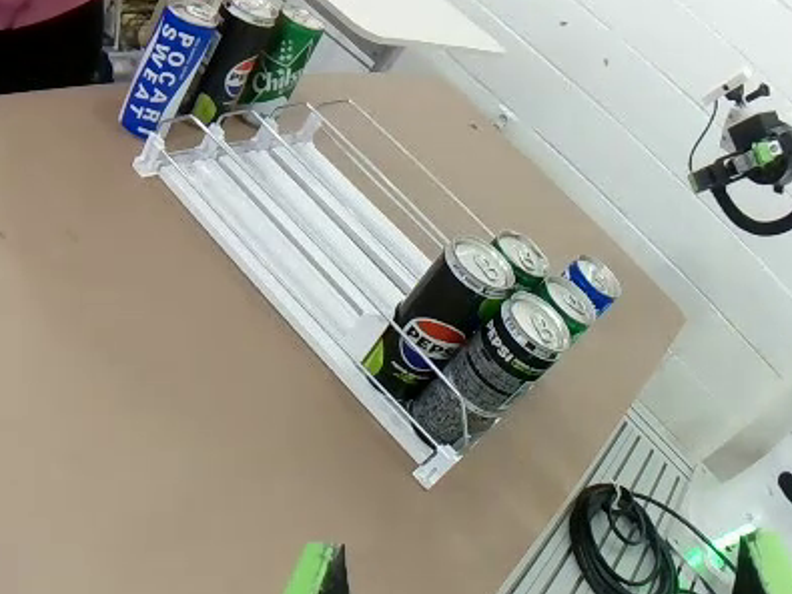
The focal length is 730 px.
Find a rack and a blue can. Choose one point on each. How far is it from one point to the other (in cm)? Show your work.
Rack: at (307, 207), depth ≈ 69.4 cm
Blue can: at (588, 273), depth ≈ 61.9 cm
Gap in the image plane ≈ 26.6 cm
Depth gap = 69.4 − 61.9 = 7.5 cm
Total distance = √(gap in the image plane² + depth gap²) = √(26.6² + 7.5²) = 27.6 cm
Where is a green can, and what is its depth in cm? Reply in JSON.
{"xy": [295, 37], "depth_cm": 69.1}
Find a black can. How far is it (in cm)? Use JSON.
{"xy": [249, 17], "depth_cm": 62.2}
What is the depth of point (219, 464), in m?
0.452
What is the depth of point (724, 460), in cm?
206.6
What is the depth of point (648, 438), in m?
1.070
